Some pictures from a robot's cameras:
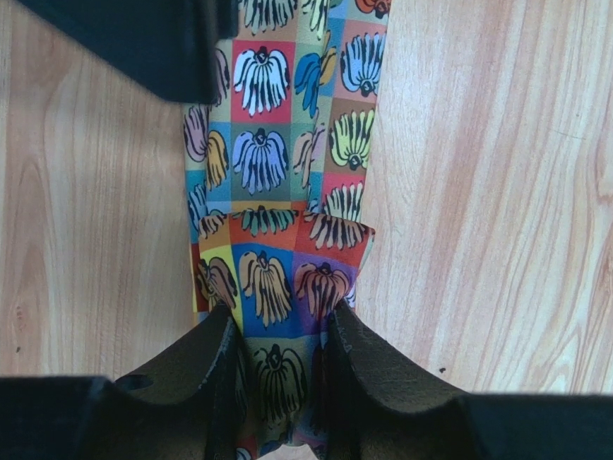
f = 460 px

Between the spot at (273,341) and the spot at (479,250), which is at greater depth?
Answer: the spot at (479,250)
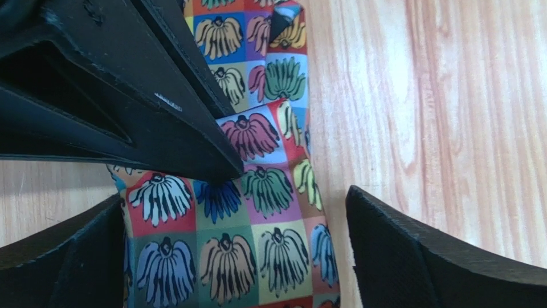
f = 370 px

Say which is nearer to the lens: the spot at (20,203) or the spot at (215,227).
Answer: the spot at (215,227)
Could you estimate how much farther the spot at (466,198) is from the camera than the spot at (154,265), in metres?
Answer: 0.053 metres
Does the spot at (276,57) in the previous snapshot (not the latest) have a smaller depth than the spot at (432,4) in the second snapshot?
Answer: yes
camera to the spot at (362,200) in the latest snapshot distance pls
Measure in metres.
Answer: 0.129 metres
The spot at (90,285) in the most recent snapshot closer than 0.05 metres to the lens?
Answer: no
